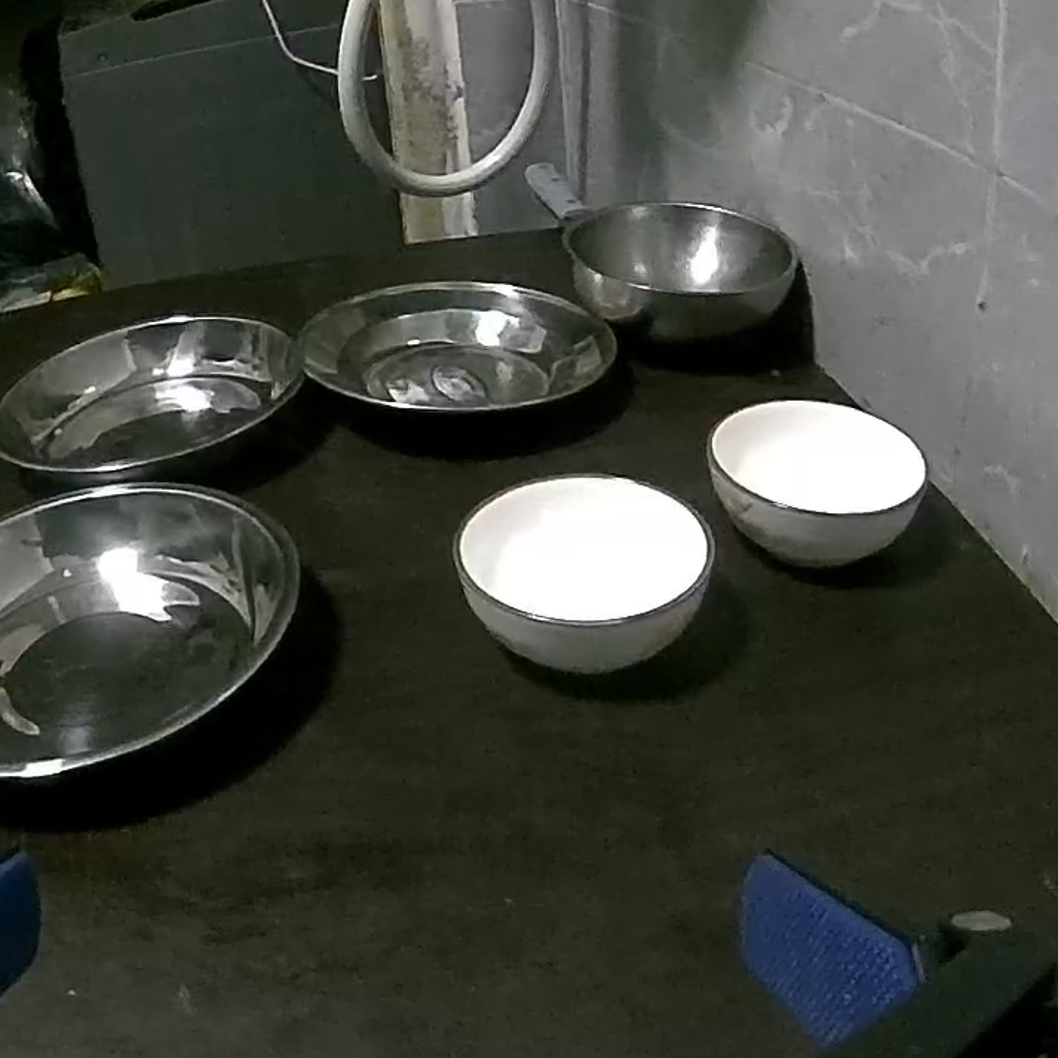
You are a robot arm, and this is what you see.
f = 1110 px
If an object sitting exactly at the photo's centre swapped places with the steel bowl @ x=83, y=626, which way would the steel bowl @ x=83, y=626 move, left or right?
right

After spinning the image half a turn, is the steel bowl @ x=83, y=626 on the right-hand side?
yes

